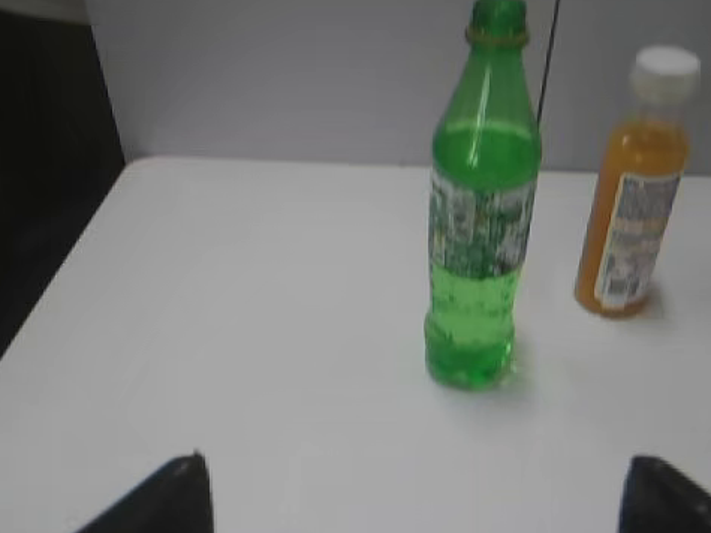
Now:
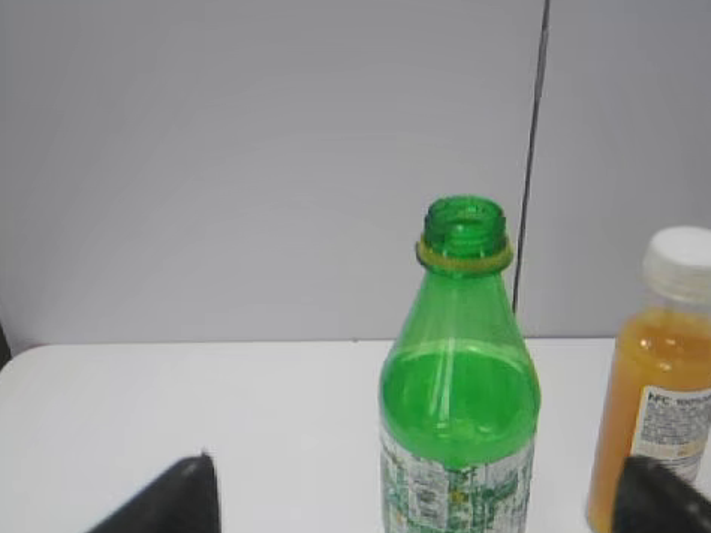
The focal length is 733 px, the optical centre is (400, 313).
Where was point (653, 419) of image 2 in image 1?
[626, 200]
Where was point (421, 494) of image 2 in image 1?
[457, 216]
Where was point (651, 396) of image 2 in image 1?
[626, 180]
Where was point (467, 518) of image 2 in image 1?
[486, 234]
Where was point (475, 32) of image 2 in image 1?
out of view
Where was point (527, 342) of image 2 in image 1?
[541, 175]
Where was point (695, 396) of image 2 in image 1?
[658, 180]
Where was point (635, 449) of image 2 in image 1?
[612, 226]
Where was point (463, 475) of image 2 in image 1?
[485, 199]
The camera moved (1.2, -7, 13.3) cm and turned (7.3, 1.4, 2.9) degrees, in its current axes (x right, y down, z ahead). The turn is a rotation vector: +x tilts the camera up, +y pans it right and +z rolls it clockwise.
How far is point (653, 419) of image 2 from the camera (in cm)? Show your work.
Same point in image 1: (626, 200)
Lens distortion: small
Corrected for the turn = (626, 200) rotated by (-7.3, -1.4, -2.9) degrees = (600, 284)
Parallax in y = 284 - 419 = -135 px
Pixels from centre = 284 - 313 = -29 px
Depth = (focal length * move down - pixels from centre * move ahead) / parallax = (733 * (-7) - (-29) * 13.3) / (-135) = (-5131 - (-385.7)) / (-135) = -4745.3 / (-135) = 35.2 cm
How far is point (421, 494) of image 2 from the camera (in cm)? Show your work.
Same point in image 1: (457, 216)
Lens distortion: small
Corrected for the turn = (457, 216) rotated by (-7.3, -1.4, -2.9) degrees = (436, 308)
Parallax in y = 308 - 494 = -186 px
Pixels from centre = 308 - 313 = -5 px
Depth = (focal length * move down - pixels from centre * move ahead) / parallax = (733 * (-7) - (-5) * 13.3) / (-186) = (-5131 - (-66.5)) / (-186) = -5064.5 / (-186) = 27.2 cm
